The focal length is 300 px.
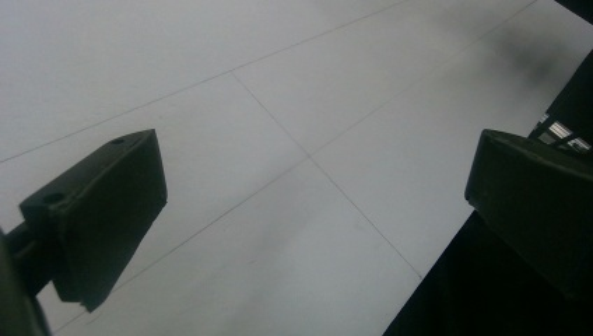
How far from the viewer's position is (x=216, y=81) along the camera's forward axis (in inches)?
8.93

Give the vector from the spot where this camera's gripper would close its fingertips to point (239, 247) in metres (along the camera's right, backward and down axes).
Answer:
(-0.037, -0.064, 0.049)

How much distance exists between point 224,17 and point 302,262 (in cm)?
21.7

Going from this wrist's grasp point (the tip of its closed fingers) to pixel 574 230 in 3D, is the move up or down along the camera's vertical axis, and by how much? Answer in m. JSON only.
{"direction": "down", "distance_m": 0.016}

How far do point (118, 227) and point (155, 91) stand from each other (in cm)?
16.6

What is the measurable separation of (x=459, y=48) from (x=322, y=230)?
287mm

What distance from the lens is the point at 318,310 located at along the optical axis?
0.543ft

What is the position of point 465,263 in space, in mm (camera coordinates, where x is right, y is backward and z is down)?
(116, -207, 66)

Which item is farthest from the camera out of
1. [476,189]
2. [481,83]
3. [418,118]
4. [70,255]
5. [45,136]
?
[481,83]

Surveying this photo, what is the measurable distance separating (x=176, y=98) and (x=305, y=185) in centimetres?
10.7

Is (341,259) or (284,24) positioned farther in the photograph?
(284,24)

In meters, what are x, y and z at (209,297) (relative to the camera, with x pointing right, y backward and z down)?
(-0.045, -0.155, 0.066)

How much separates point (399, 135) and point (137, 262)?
0.205 meters

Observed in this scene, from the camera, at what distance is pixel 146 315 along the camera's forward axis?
5.68 inches

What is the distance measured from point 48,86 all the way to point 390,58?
0.278m

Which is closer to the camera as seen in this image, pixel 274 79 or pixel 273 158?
pixel 273 158

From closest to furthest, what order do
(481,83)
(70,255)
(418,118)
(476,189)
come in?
(70,255), (476,189), (418,118), (481,83)

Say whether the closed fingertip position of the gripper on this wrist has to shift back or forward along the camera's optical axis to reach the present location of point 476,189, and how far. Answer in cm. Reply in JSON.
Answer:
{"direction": "back", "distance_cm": 2.6}

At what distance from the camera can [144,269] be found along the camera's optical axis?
0.154 metres

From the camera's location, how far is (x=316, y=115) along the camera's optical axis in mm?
236

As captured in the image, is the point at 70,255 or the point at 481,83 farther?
the point at 481,83

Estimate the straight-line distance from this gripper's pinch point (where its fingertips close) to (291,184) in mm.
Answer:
94

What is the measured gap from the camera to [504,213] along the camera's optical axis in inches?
2.87

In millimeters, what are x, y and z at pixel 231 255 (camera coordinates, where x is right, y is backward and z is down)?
(-36, -168, 48)

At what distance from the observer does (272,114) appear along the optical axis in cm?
22.5

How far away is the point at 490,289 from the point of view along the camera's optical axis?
20.4cm

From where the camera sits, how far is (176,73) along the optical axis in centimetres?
22.1
